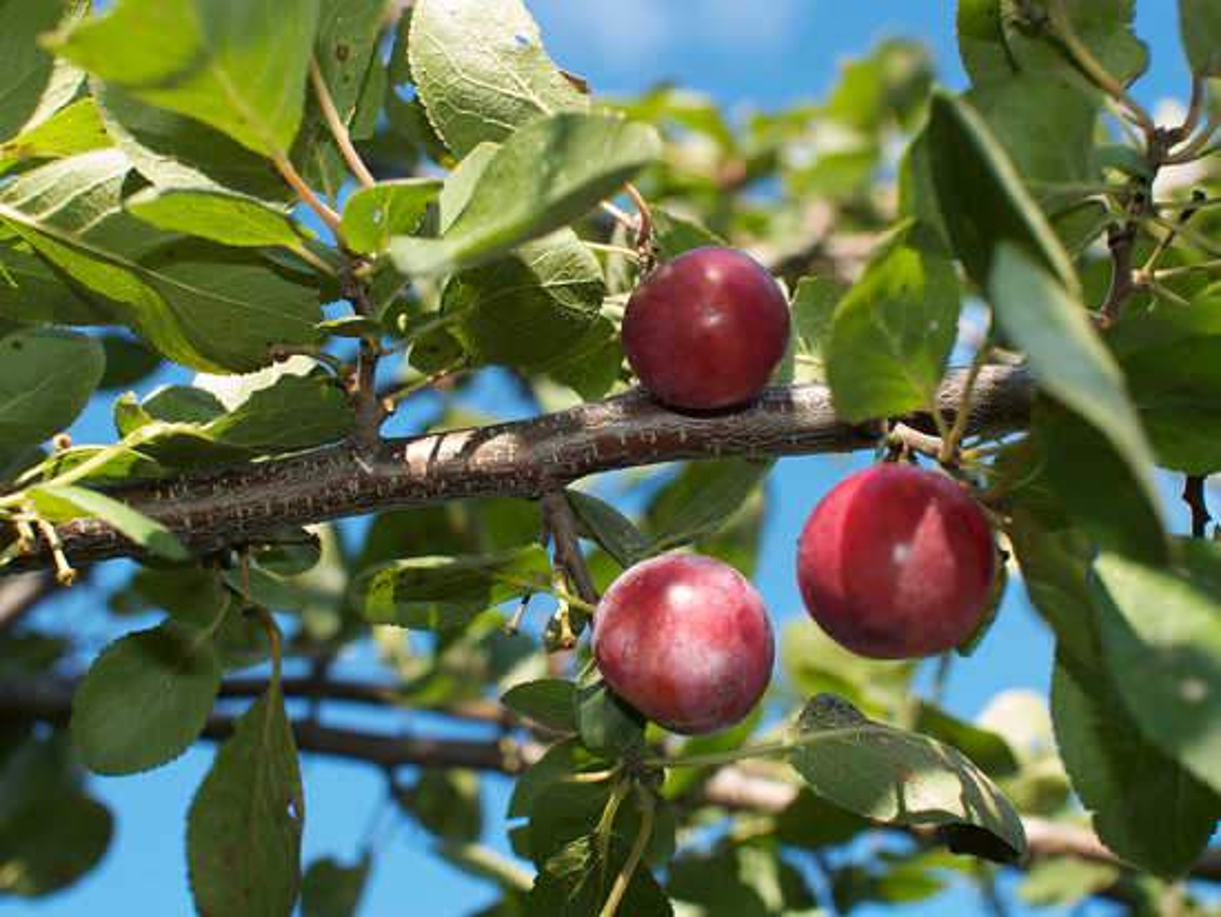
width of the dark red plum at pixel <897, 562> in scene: 31 millimetres
